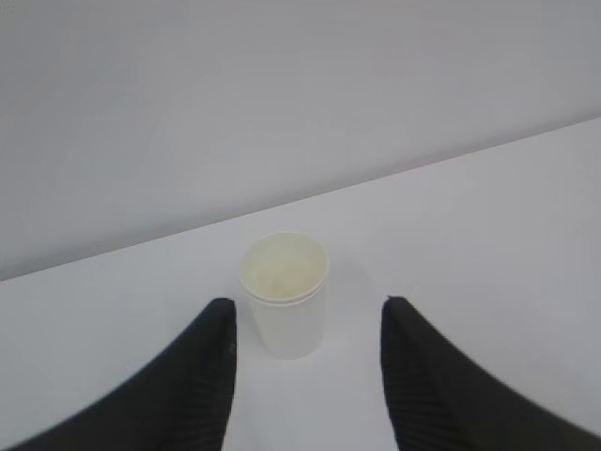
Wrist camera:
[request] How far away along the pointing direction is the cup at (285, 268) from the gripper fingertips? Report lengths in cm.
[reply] About 23.6 centimetres
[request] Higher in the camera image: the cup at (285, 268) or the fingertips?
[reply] The cup at (285, 268)
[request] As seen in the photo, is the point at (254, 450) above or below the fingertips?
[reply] Below
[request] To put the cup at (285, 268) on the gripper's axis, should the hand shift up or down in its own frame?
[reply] Down
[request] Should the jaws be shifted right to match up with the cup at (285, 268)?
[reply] Nope
